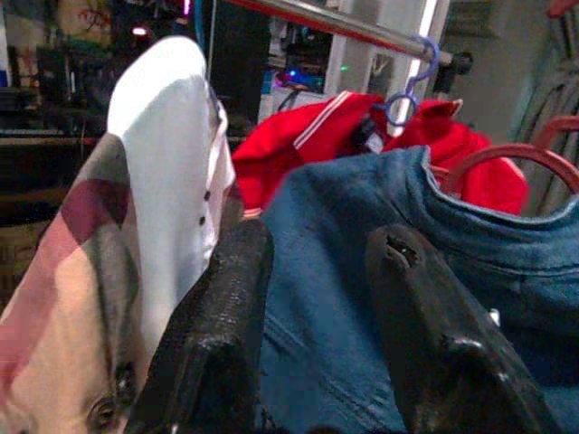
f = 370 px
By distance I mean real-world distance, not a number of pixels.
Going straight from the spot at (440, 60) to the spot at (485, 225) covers 411 millimetres.
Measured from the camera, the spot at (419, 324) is 66 millimetres away.
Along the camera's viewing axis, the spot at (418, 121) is 457 millimetres out.
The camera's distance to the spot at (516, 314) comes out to 170 millimetres.
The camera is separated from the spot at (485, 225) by 166 millimetres.
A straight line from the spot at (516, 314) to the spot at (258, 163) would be 422 millimetres long.
